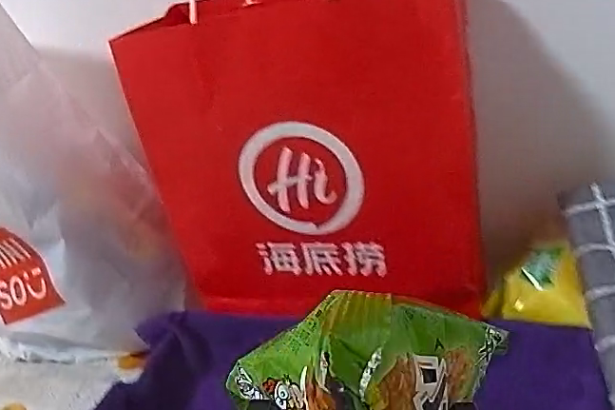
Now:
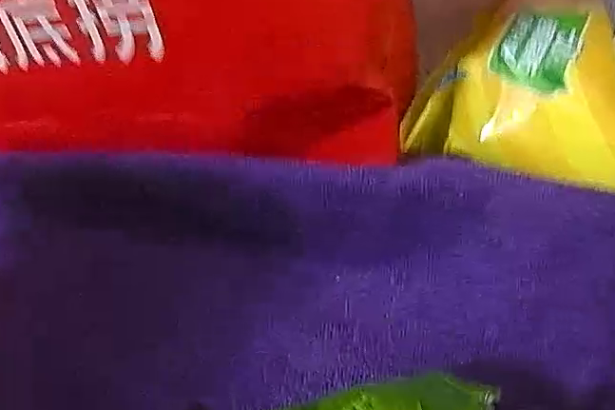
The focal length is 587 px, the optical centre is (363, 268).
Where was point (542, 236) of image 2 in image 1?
[542, 346]
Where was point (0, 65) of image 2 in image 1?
[294, 271]
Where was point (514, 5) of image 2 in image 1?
[530, 246]
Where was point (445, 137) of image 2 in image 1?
[500, 309]
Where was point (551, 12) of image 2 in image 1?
[546, 249]
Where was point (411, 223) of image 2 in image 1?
hidden
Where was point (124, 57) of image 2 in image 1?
[364, 273]
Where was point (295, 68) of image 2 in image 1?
[438, 281]
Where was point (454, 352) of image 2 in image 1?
[508, 398]
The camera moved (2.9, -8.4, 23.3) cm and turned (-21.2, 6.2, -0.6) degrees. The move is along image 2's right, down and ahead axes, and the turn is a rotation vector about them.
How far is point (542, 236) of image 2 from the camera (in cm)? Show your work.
Match in image 1: (542, 346)
Lens distortion: too large to triangulate
Depth by eye ≈ 17.1 cm
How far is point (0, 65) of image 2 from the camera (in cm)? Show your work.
Match in image 1: (294, 271)
Lens distortion: too large to triangulate
Depth by eye ≈ 16.4 cm
